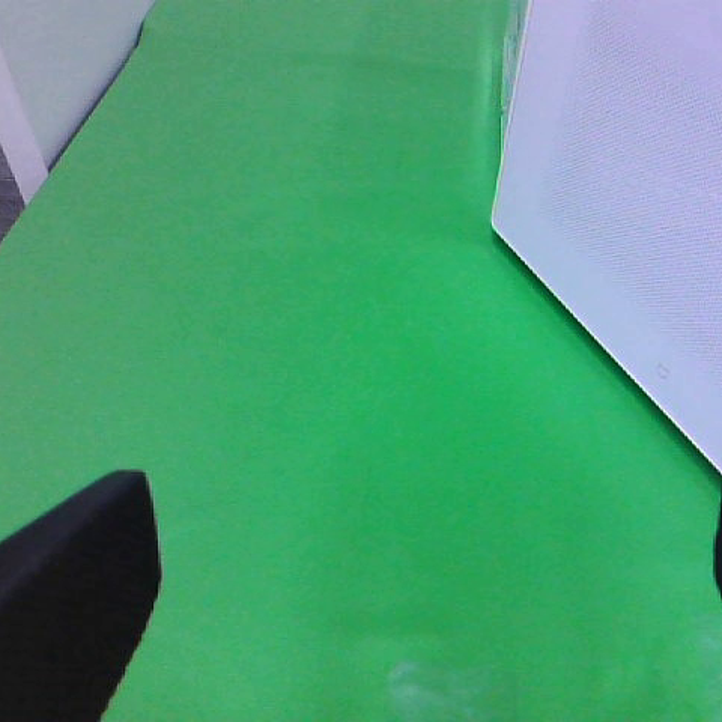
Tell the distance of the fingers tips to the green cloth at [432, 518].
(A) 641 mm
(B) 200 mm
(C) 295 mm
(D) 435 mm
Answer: (C) 295 mm
